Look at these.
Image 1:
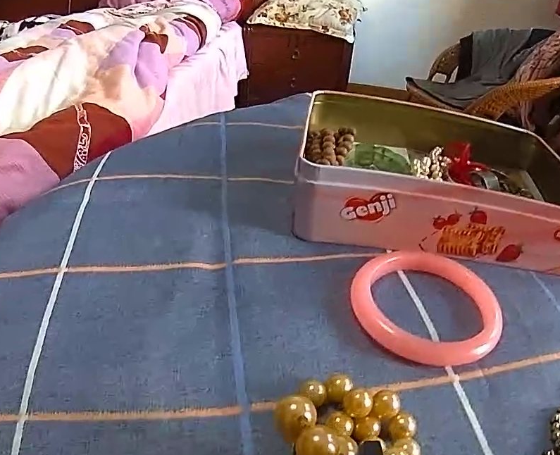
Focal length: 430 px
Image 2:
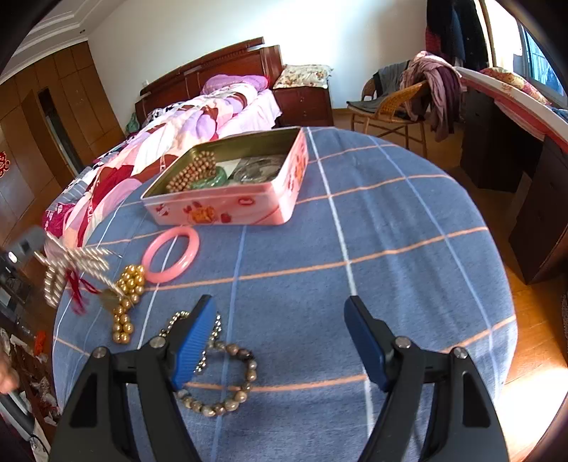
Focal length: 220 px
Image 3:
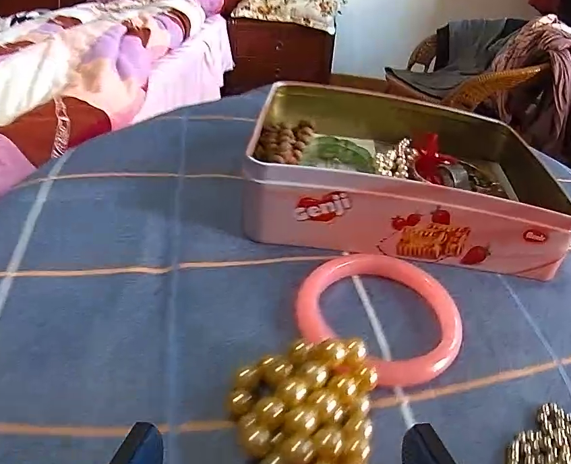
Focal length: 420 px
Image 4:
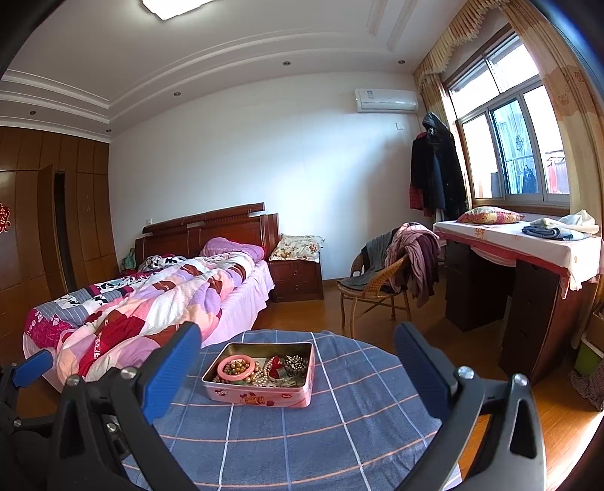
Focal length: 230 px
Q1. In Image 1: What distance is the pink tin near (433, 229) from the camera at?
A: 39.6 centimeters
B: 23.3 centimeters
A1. B

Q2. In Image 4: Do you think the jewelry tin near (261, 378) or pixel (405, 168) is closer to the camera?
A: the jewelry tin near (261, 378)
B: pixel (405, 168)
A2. A

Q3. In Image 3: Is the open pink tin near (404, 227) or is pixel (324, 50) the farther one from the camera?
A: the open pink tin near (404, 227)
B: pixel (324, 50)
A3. B

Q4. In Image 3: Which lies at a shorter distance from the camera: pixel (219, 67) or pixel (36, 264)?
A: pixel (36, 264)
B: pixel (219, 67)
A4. A

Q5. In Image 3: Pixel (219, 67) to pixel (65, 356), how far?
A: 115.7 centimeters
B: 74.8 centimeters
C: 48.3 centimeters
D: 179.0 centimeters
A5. D

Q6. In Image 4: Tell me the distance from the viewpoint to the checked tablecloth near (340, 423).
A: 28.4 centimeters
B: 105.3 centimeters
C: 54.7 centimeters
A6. A

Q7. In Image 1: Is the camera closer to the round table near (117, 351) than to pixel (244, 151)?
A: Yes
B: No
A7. A

